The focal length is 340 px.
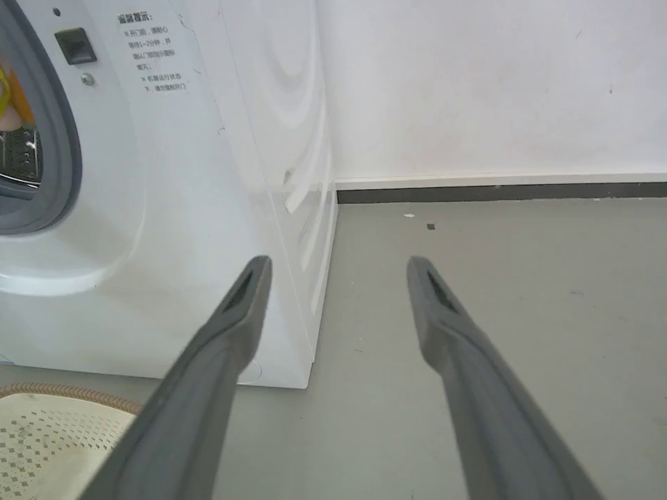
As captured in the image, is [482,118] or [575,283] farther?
[482,118]

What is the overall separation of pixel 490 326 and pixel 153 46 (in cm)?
58.9

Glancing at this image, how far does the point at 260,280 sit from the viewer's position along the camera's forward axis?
97mm

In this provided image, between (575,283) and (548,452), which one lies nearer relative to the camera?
(548,452)

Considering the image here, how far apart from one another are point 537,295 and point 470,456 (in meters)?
0.646

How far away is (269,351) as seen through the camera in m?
0.435

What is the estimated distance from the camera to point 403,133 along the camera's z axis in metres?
0.744

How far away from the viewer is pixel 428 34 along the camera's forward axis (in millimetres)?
615

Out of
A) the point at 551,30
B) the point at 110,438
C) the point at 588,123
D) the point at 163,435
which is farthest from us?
the point at 588,123

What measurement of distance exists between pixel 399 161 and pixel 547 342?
47.1 centimetres

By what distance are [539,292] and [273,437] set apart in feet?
1.692

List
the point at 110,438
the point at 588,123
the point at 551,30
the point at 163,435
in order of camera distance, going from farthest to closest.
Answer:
1. the point at 588,123
2. the point at 551,30
3. the point at 110,438
4. the point at 163,435

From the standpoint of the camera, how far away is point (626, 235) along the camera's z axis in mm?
696

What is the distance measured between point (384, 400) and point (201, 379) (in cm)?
49.1

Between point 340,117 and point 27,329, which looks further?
point 340,117

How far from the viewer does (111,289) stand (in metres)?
0.380

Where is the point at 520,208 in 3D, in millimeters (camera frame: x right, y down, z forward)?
(437, -97, 796)

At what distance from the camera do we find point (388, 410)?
1.625 ft

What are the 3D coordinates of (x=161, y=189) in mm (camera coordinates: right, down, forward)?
(-142, -50, 277)

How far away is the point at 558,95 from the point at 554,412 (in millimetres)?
578

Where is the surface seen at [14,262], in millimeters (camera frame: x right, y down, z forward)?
(-393, 16, 403)

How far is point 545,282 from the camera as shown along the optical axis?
633mm

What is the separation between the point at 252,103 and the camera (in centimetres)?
29.0
